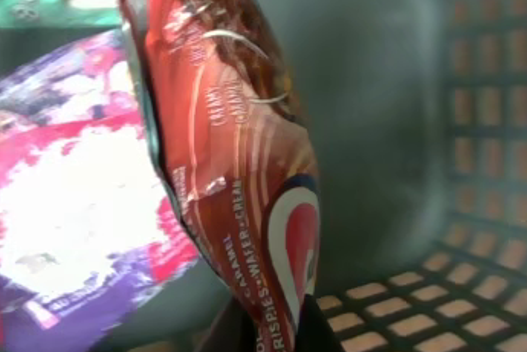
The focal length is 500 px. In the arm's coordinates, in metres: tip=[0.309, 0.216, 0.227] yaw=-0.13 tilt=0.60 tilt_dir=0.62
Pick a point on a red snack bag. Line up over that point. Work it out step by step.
Red snack bag: at (229, 162)
Where the gripper would land: (117, 203)
Gap right in the image ≈ -0.012 m (as if seen from straight overhead; perspective puts the point's pixel right of the landing spot)
Gap up in the image ≈ 0.032 m
Image right, in the arm's axes = (cos(yaw), sin(yaw)) = (cos(-0.13), sin(-0.13)) = (0.992, -0.130)
Image up, in the arm's axes = (-sin(yaw), cos(yaw)) = (0.130, 0.992)
Move = gap right × image right + gap up × image up = -0.012 × (0.992, -0.130) + 0.032 × (0.130, 0.992) = (-0.008, 0.033) m
Goal = tip + move = (0.309, 0.216) + (-0.008, 0.033) = (0.301, 0.249) m
Distance to move = √((-0.008)² + 0.033²) = 0.034 m
Lined up before the move (within 0.02 m)? 0.034 ≥ 0.02, so no
